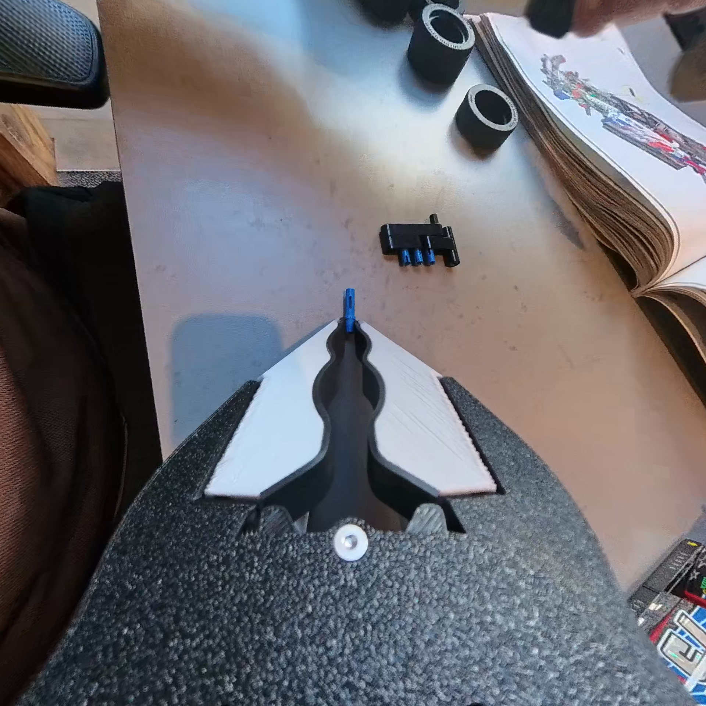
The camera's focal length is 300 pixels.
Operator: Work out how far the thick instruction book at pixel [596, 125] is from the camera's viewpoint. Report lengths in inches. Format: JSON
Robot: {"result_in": 8.8}
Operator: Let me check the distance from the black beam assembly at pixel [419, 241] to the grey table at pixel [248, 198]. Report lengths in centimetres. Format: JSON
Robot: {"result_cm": 9.9}
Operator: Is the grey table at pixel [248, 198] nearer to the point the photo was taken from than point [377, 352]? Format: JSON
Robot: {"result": false}
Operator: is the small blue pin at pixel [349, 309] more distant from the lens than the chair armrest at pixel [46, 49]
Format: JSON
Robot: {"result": false}
